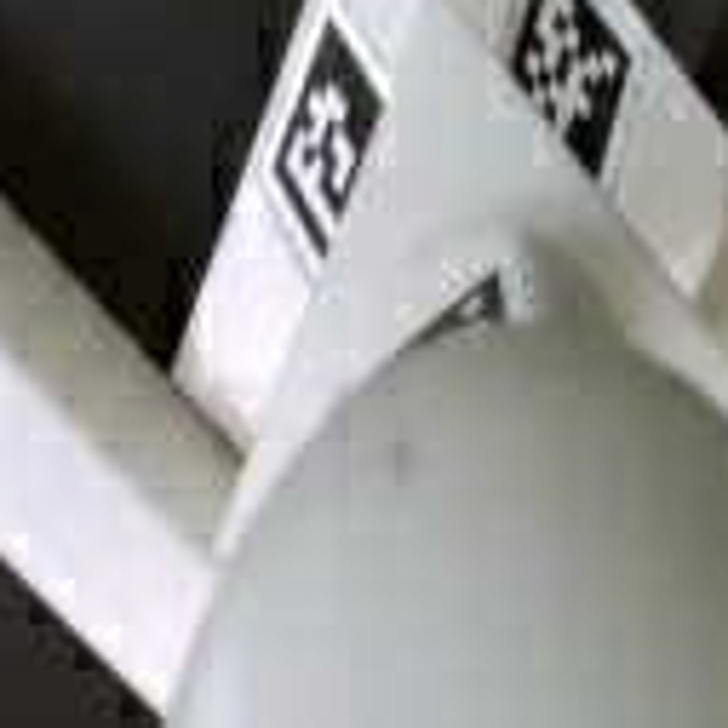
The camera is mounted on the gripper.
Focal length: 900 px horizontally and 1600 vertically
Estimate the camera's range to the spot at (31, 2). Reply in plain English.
The camera sees the spot at (31, 2) at a depth of 7.3 in.
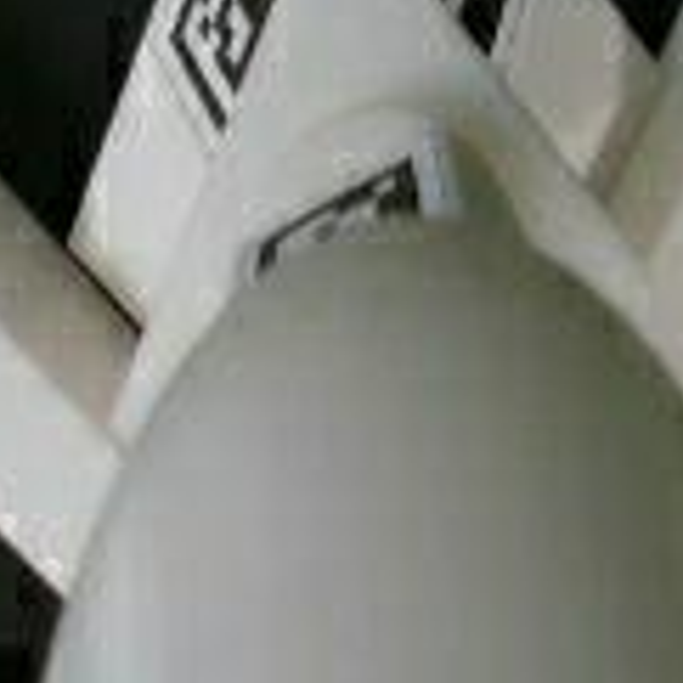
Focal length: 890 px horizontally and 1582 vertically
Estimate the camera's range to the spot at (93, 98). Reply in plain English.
The camera sees the spot at (93, 98) at a depth of 7.2 in.
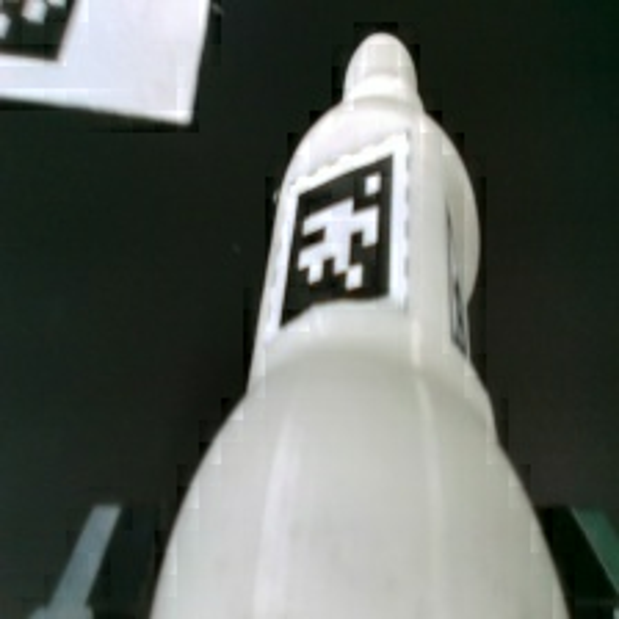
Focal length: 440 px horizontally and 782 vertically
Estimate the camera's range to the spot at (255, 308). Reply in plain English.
The camera sees the spot at (255, 308) at a depth of 5.3 in.
